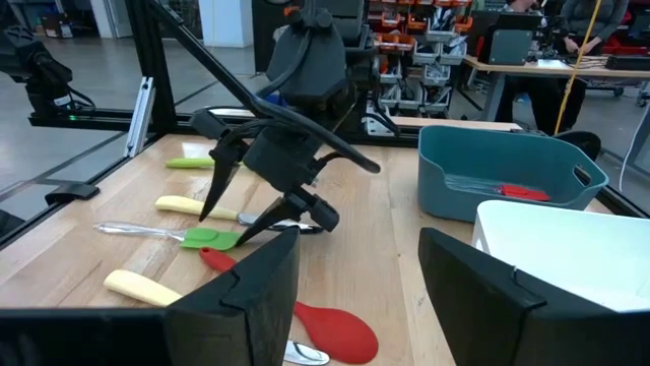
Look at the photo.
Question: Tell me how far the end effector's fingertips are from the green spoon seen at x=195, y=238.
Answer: 30.3 centimeters from the fingertips.

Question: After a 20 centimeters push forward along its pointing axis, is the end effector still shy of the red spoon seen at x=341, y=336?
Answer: no

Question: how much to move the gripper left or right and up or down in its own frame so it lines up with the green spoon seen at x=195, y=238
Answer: Move 15.7 centimeters to the left and 13.1 centimeters down.

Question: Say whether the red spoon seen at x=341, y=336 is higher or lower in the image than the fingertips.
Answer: The red spoon seen at x=341, y=336 is lower in the image.

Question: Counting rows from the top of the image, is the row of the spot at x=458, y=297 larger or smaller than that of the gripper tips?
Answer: The row number is larger for the spot at x=458, y=297.

